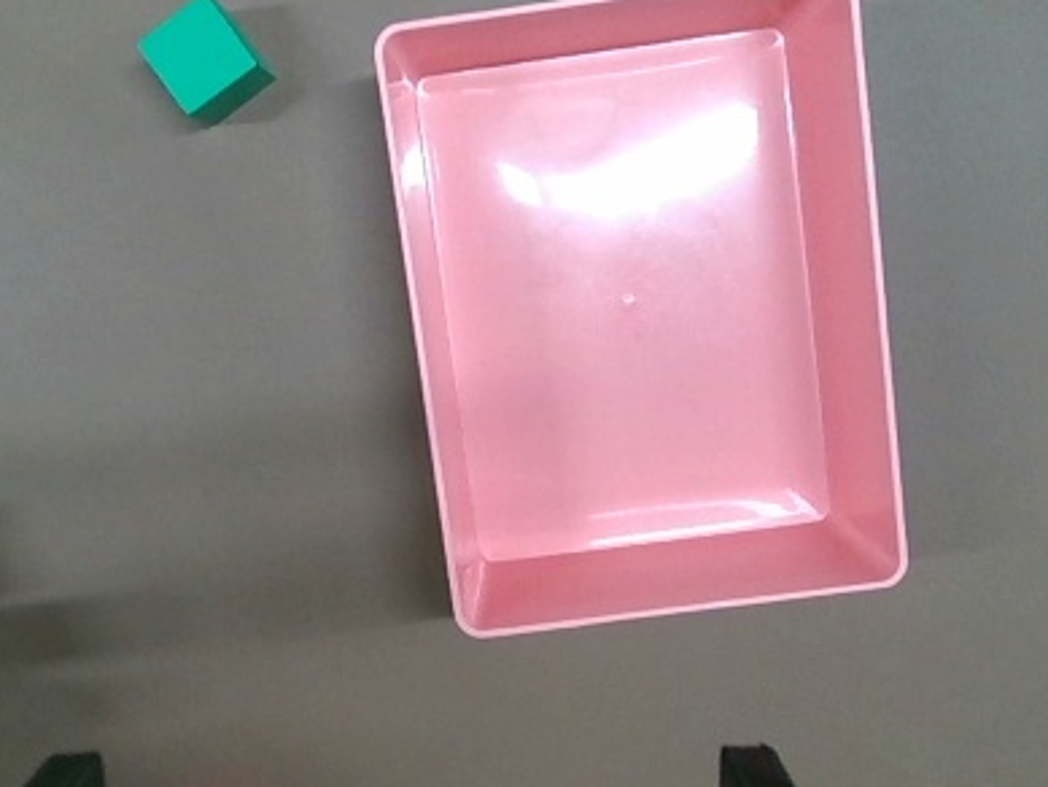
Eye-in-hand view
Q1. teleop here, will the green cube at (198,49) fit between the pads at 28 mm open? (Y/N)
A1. N

